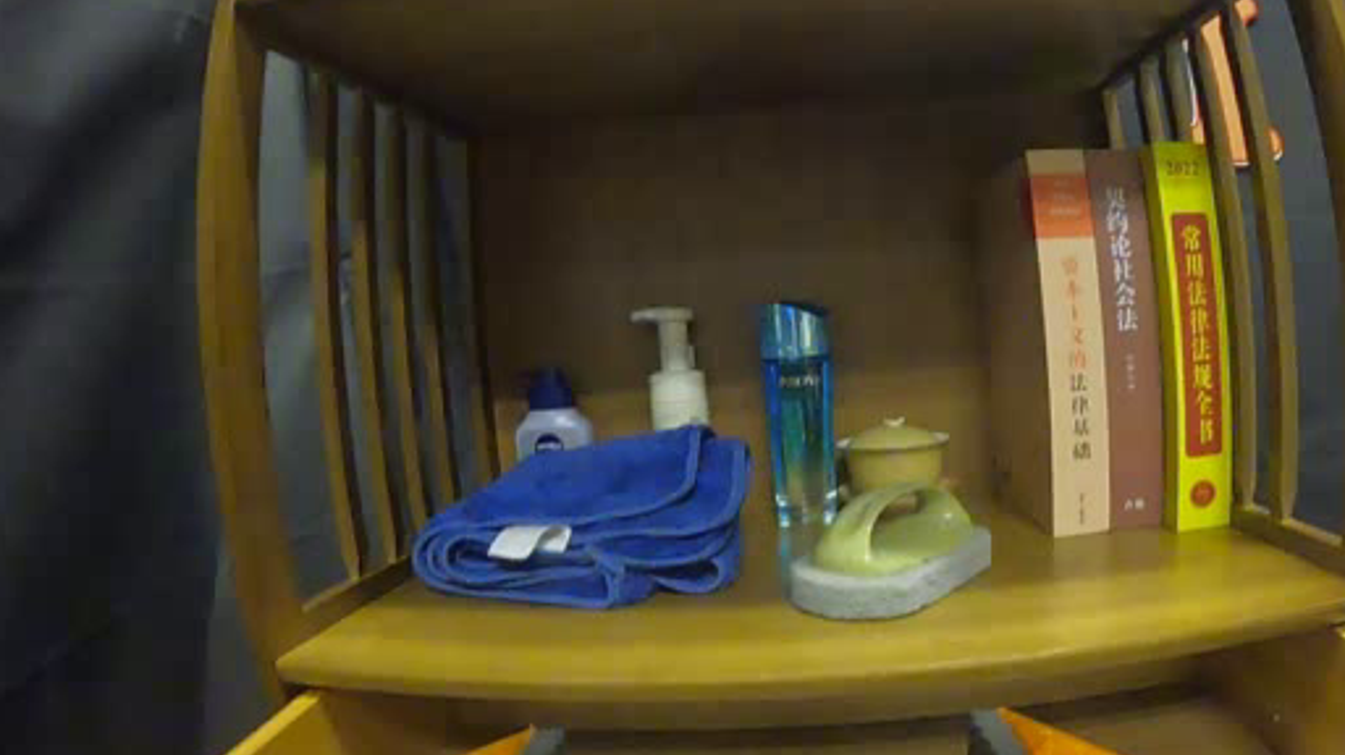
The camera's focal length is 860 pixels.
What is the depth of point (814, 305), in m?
0.71
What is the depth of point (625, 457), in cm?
53.5
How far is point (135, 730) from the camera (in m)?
0.69
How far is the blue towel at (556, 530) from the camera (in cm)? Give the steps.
Physical size ≈ 20.3 cm
Edges: (414, 553), (743, 501)
Size in the image = √((743 - 414)² + (553 - 501)²) = 333 px
Depth = focal length × physical size / size in the image = 860 × 20.3 / 333 = 52.4 cm
